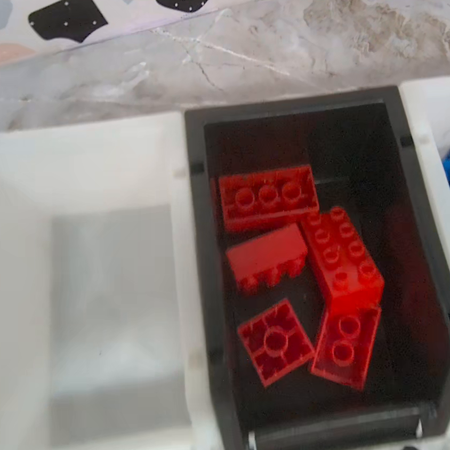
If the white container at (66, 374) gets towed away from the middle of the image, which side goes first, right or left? left
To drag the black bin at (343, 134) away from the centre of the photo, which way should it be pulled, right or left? right
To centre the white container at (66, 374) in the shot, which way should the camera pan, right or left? left
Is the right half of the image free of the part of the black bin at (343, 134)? no
